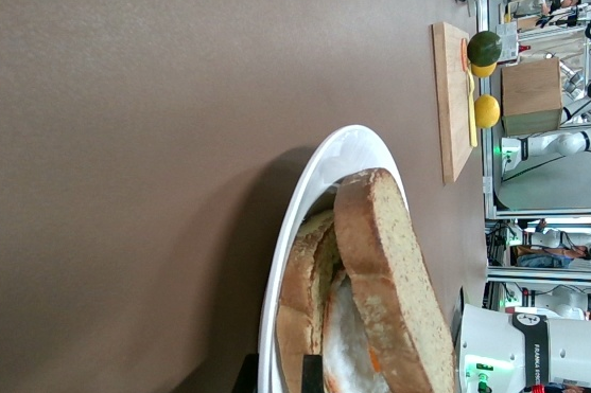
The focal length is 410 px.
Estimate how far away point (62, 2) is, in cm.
10.9
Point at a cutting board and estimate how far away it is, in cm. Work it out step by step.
Position in the image: (451, 76)
Opposite edges: (449, 25), (460, 173)
Apparent size = sqrt((460 - 449)^2 + (173 - 25)^2) = 148 px
Physical size: about 23.5 cm
Distance from the camera = focal length * physical size / apparent size = 410 * 23.5 / 148 = 65.1 cm
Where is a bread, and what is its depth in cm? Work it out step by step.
Position in the image: (314, 255)
Opposite edges: (286, 386), (324, 212)
Apparent size = sqrt((324 - 286)^2 + (386 - 212)^2) = 178 px
Physical size: about 8.3 cm
Distance from the camera = focal length * physical size / apparent size = 410 * 8.3 / 178 = 19.1 cm
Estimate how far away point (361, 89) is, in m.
0.315
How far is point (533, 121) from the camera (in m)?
2.507
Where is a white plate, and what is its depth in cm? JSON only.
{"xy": [352, 149], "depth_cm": 21.5}
